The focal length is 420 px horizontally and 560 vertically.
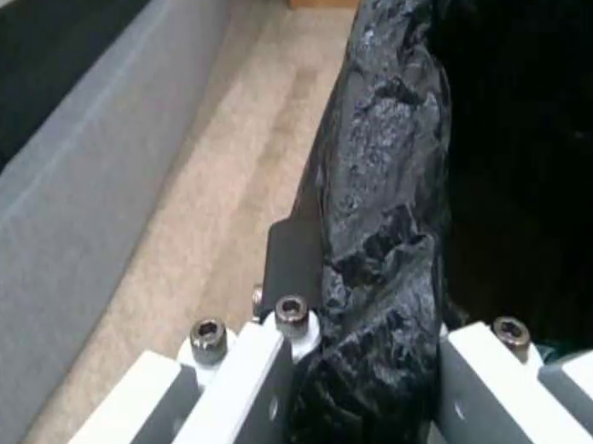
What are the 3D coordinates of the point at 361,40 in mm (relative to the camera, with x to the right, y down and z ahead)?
(20, -42, 129)

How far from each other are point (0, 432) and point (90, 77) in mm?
321

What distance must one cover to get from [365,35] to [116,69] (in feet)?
1.676

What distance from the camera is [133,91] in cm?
58.5

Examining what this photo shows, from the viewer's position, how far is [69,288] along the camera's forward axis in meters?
0.499

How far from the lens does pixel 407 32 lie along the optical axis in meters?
0.129

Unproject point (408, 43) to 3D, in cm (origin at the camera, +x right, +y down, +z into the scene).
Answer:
(3.4, -4.1, 12.8)

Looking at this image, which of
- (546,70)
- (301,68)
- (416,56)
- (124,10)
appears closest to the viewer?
(416,56)

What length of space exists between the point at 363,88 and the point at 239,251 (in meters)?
0.482

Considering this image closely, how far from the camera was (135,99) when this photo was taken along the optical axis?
0.592 meters

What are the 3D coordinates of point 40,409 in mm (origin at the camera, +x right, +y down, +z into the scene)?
(-296, 163, 485)

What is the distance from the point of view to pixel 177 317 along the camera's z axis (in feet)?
1.773

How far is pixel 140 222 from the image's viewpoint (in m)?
0.617

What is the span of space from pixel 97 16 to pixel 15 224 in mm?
227

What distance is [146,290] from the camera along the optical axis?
57.1 cm

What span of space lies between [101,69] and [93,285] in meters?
0.211

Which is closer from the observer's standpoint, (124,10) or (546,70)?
(546,70)

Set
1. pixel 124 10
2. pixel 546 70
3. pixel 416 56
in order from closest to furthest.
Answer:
pixel 416 56, pixel 546 70, pixel 124 10

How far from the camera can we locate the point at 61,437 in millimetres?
472

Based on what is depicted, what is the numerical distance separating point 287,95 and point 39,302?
0.491 meters

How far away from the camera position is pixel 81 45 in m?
0.508

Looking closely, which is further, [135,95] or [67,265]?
[135,95]

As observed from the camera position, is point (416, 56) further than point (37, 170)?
No
